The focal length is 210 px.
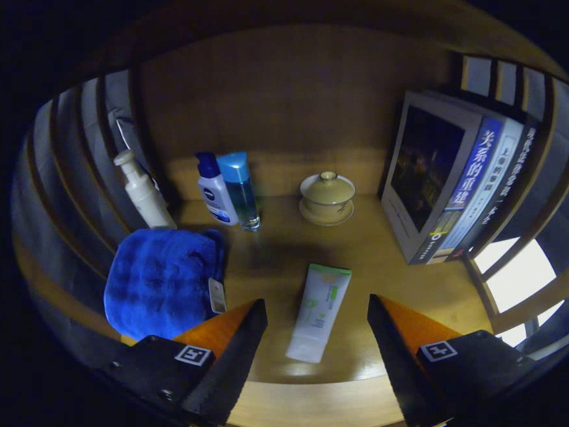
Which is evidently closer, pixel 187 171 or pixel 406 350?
pixel 406 350

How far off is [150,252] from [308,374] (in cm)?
26.2

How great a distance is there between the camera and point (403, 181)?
27.0 centimetres

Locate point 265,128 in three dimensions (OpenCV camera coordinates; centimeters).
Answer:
(-3.5, -15.5, 31.3)

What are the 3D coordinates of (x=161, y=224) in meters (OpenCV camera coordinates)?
(-0.220, 0.019, 0.331)

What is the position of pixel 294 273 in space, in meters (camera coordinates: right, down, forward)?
(0.012, 0.095, 0.281)

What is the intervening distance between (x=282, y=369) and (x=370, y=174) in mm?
379

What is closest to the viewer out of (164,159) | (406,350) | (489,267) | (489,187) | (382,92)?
(406,350)

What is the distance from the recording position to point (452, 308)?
189mm

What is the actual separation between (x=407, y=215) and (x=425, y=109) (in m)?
0.17

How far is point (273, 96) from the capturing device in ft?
0.89

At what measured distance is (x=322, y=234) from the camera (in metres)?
0.33

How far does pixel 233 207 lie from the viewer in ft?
1.11

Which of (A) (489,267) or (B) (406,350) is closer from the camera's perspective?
(B) (406,350)

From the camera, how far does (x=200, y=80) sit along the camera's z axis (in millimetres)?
247

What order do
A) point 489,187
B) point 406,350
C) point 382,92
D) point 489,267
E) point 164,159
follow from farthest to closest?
point 164,159
point 382,92
point 489,267
point 489,187
point 406,350

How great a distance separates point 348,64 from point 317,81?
58 mm

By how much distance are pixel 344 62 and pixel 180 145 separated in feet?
1.01

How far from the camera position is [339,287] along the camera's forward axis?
24.1 cm

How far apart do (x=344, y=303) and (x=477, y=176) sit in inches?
8.97

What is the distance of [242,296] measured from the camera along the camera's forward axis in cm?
25.8

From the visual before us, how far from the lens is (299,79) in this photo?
9.76 inches

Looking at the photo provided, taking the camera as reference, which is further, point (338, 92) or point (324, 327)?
point (338, 92)
